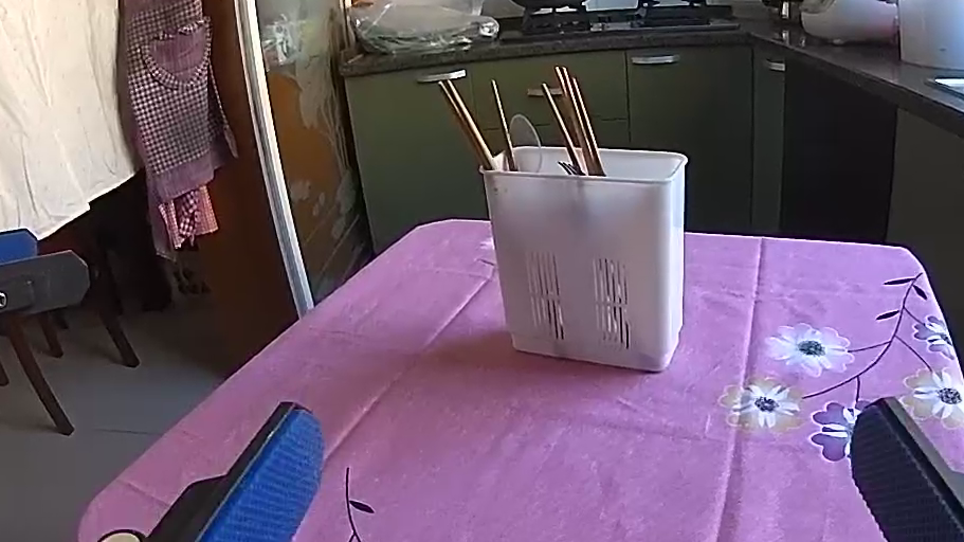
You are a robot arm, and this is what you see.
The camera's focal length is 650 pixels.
[request] Poking the apron so it moves away from the image's vertical centre line: right or left side?
[reply] right
[request] In photo terms, if a rope tied to the apron is pulled rightwards, does the apron move toward the centre or away from the centre?
[reply] toward the centre
